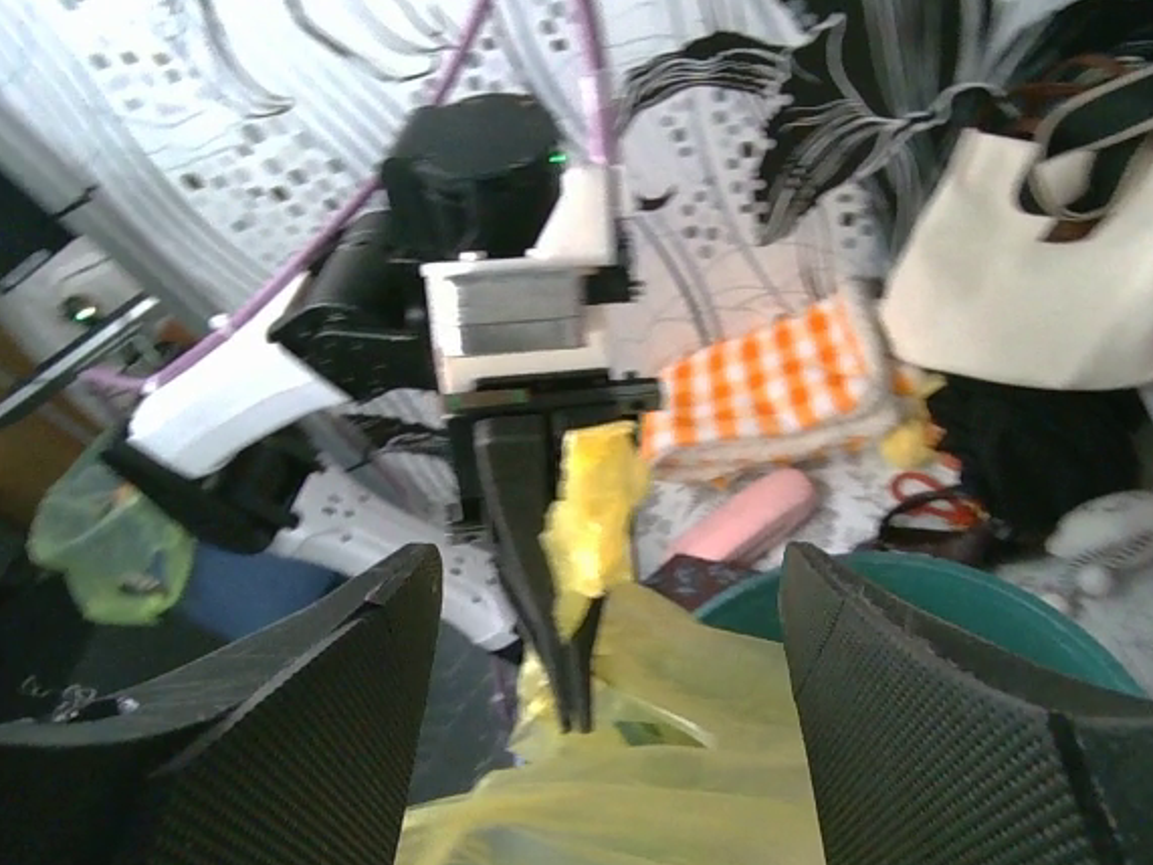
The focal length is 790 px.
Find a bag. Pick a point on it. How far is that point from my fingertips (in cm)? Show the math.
Where the fingertips would meet: at (608, 554), depth ≈ 14.9 cm
Bag: at (1145, 154), depth ≈ 57.2 cm
Ahead = object depth − fingertip depth = 57.2 − 14.9 = 42.3 cm
Right of the fingertips ≈ 39.7 cm
Down from the fingertips ≈ -24.2 cm
Straight-line distance = √(ahead² + right² + down²) = √(42.3² + 39.7² + (-24.2)²) = 62.9 cm
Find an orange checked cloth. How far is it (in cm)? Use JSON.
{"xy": [796, 391], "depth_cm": 75.2}
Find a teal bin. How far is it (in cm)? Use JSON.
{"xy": [972, 599], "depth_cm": 35.2}
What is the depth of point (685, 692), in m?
0.304
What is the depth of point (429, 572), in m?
0.139
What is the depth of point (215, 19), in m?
0.609
